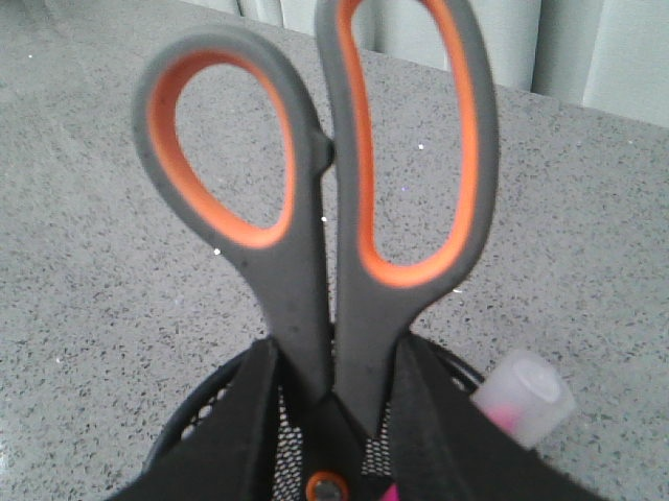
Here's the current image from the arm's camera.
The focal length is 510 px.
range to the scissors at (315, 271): 9.9 cm
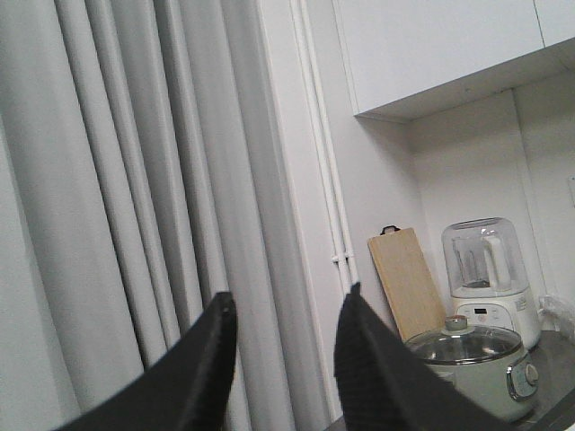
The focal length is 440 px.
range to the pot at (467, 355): 92.4 cm
